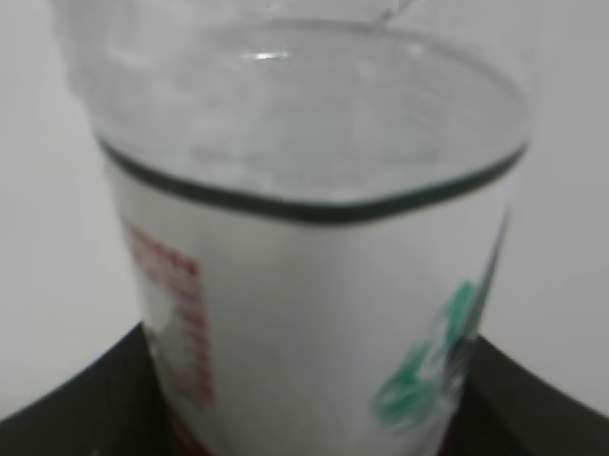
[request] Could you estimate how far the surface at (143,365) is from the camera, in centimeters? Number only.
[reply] 8.3
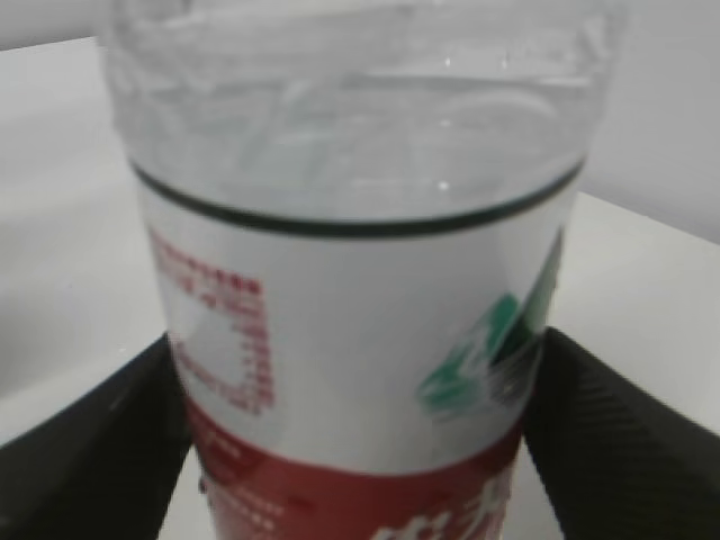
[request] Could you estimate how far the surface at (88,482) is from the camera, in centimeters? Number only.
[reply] 7.7
